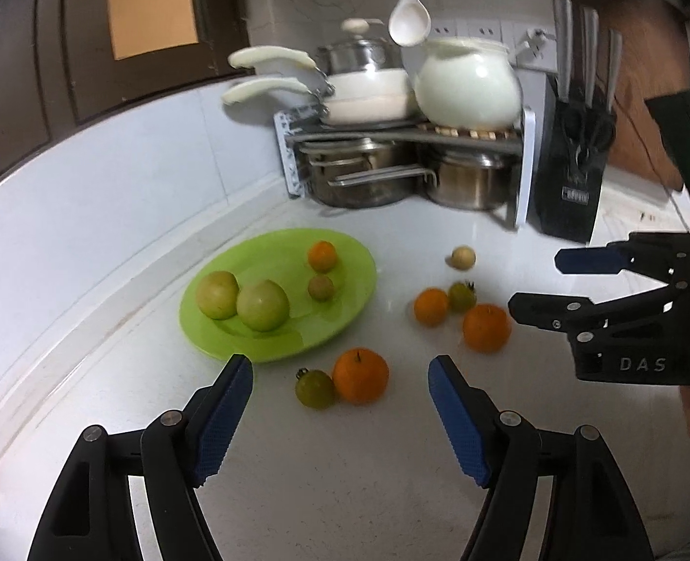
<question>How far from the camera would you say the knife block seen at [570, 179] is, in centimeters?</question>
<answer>Roughly 30 cm.</answer>
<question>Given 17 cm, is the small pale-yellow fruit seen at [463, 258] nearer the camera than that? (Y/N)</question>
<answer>N</answer>
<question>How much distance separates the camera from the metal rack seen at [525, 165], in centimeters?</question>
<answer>That's 30 cm.</answer>
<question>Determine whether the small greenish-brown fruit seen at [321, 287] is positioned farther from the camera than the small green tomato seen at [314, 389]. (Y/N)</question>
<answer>Y</answer>
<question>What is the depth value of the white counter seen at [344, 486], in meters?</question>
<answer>Estimated at 0.16 m.</answer>
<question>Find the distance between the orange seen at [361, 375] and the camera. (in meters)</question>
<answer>The camera is 0.20 m from the orange seen at [361, 375].</answer>
